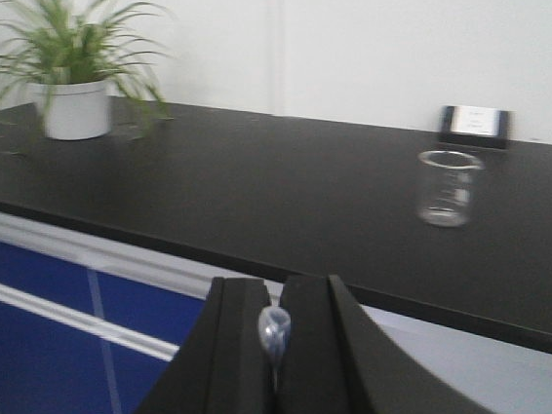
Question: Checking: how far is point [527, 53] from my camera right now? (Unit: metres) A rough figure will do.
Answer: 1.04 m

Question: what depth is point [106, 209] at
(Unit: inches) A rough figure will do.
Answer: 31 in

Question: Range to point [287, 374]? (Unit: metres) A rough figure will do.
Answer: 0.08 m

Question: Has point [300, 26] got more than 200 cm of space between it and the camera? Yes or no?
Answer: no

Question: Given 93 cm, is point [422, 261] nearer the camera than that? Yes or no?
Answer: yes

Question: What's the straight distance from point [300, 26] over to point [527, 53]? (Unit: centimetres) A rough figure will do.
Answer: 53 cm

